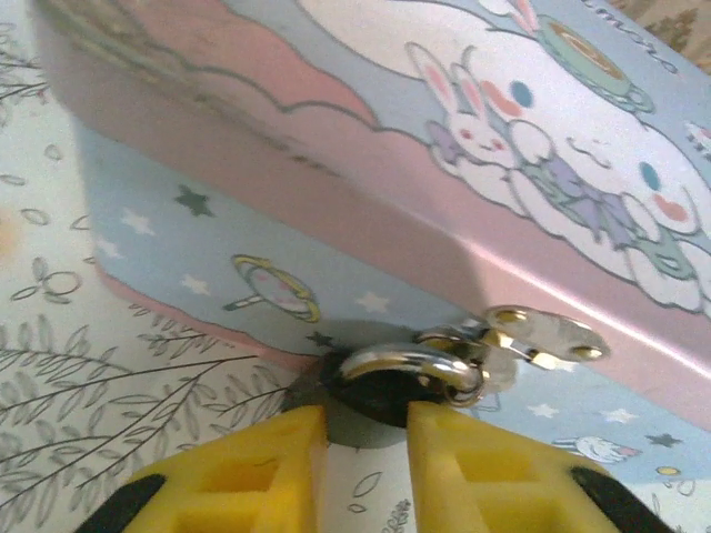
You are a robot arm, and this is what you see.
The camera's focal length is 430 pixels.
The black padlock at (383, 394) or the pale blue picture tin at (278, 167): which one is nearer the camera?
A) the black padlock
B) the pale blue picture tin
B) the pale blue picture tin
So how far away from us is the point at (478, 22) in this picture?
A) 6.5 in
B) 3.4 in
B) 3.4 in
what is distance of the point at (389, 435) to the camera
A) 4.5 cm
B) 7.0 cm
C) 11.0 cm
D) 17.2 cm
C) 11.0 cm
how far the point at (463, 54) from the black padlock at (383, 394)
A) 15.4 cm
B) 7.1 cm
B) 7.1 cm
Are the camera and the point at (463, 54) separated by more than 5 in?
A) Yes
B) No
B) No
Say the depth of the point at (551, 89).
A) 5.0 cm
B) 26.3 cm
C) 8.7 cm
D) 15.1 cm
C) 8.7 cm
